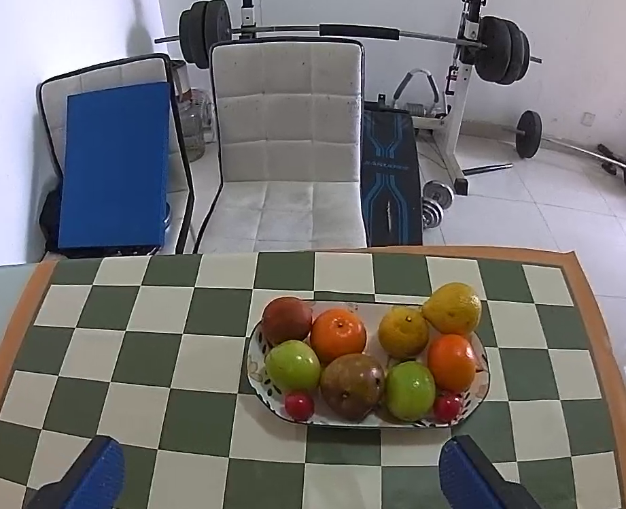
Which is nearer to us in this shot, the spot at pixel (206,196) or the blue-padded chair at (114,172)?
Answer:
Pretty sure it's the blue-padded chair at (114,172).
Based on this photo, what's the distance between the barbell rack at (474,50) and the blue-padded chair at (114,172), in centimetres?
Answer:
That's roughly 157.4 cm.
From where the camera sits, does the white chair at (287,152) lie nearer than the spot at pixel (81,116)? (yes/no)
Answer:
No
Is the oval patterned plate at (482,388) in front of the barbell rack at (474,50), as seen from the camera? (yes/no)
Answer:
Yes
From the viewpoint of this shot, is the spot at pixel (514,15) under 400 cm away? (yes/no)
Answer:
Yes
